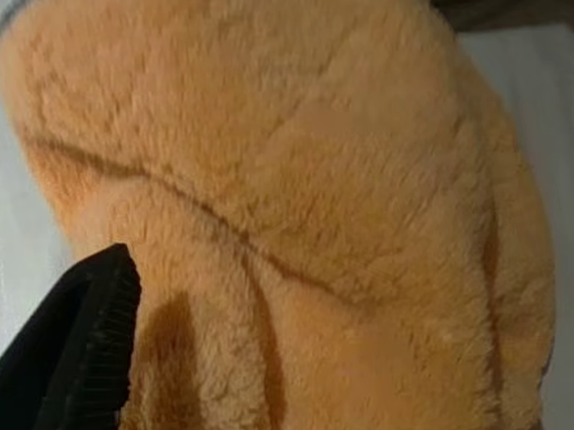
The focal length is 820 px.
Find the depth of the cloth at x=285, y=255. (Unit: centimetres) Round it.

Looks like 14 centimetres.

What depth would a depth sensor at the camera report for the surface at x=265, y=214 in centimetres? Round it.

Maybe 14 centimetres.

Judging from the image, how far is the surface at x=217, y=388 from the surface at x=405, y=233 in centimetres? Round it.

I'd say 4 centimetres.

